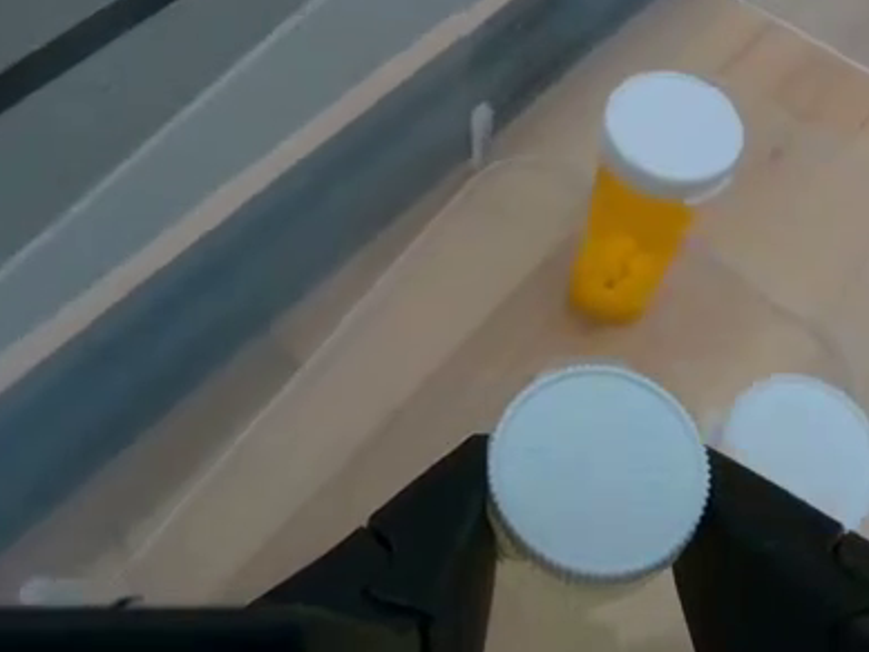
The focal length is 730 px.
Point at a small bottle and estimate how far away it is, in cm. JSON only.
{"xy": [671, 119], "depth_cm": 12.7}
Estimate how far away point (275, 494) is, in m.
0.157
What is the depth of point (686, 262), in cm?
18.6
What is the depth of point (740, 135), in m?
0.126
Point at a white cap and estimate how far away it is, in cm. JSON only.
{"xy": [597, 458], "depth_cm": 8.6}
